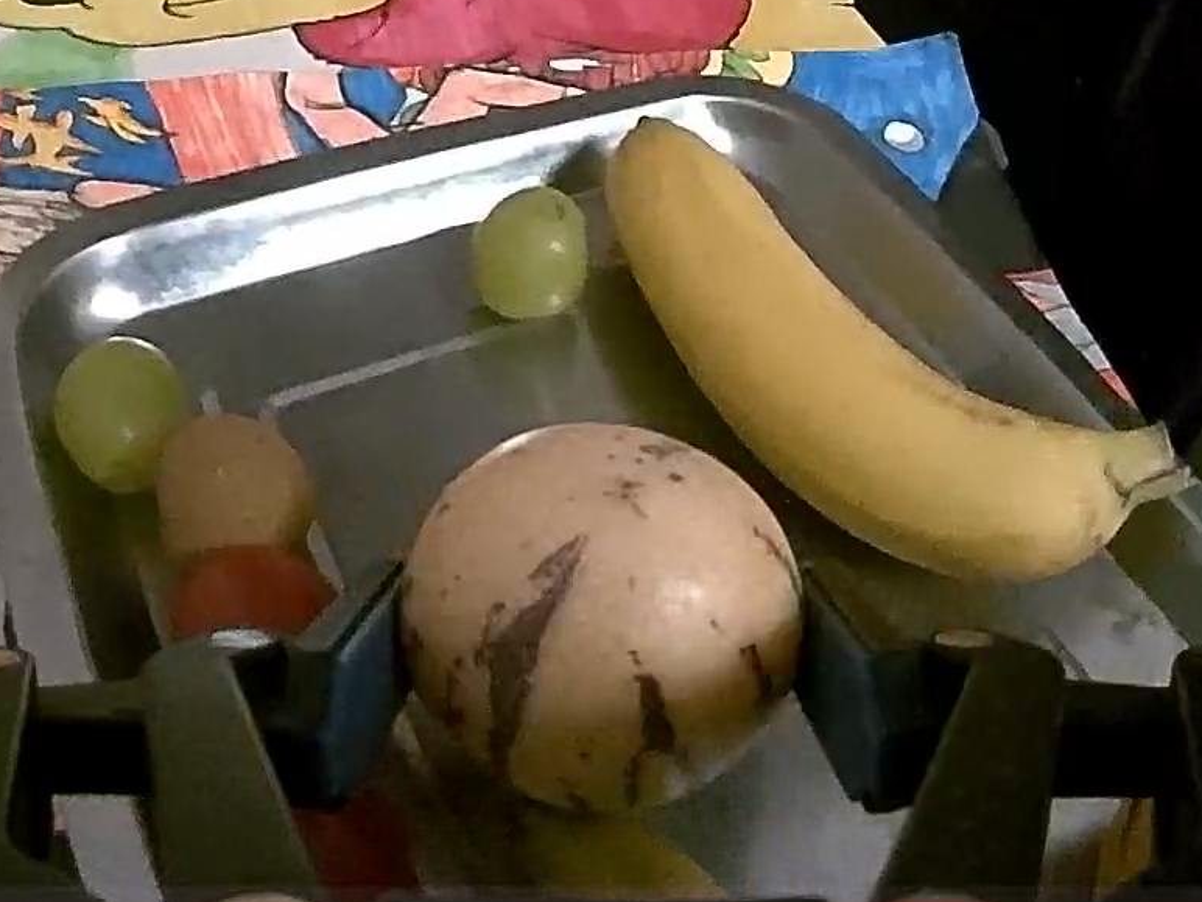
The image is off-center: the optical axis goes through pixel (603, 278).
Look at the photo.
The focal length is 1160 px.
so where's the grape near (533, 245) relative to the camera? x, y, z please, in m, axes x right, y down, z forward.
(-0.013, -0.012, 0.225)
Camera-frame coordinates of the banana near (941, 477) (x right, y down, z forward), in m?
(0.055, 0.027, 0.182)
